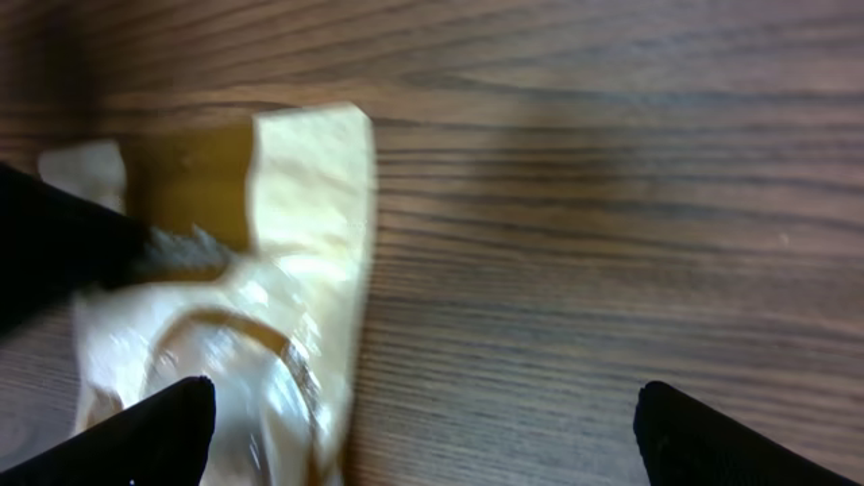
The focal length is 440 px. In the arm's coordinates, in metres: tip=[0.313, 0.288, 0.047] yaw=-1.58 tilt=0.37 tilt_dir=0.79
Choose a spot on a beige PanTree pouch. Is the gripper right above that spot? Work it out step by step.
Beige PanTree pouch: at (238, 309)
Where the gripper would land: (472, 318)
Error right in the image: about -0.091 m
Error up in the image: about -0.005 m, after correcting for the viewing angle (in raw pixels, the point is above the landing spot)
Image right, in the arm's axes = (cos(yaw), sin(yaw)) = (cos(-1.58), sin(-1.58)) = (-0.009, -1.000)
Image up, in the arm's axes = (-sin(yaw), cos(yaw)) = (1.000, -0.009)
Move = error right * image right + error up * image up = -0.091 * (-0.009, -1.000) + (-0.005) * (1.000, -0.009) = (-0.004, 0.091) m
New position = tip + move = (0.313, 0.288) + (-0.004, 0.091) = (0.309, 0.379) m
Distance to move = sqrt((-0.004)^2 + 0.091^2) = 0.091 m
Lined up (within 0.02 m)? 0.091 >= 0.02, so no
